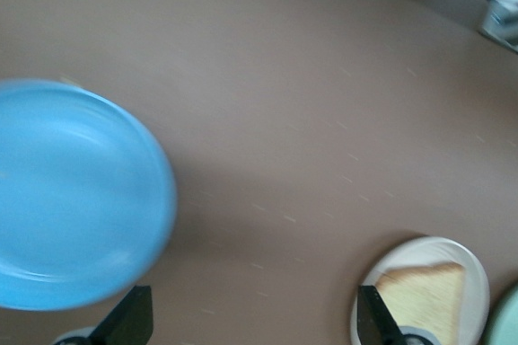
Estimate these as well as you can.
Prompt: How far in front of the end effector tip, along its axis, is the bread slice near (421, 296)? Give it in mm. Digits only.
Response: 266

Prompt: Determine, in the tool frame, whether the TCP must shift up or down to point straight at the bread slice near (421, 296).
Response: down

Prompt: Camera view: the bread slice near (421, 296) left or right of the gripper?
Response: right

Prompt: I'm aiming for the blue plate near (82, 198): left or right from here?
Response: left

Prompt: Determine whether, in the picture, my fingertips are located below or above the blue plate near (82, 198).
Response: below

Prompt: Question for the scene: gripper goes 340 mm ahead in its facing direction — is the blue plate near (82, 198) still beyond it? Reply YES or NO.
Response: NO

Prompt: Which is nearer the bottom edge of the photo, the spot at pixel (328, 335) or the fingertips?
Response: the spot at pixel (328, 335)

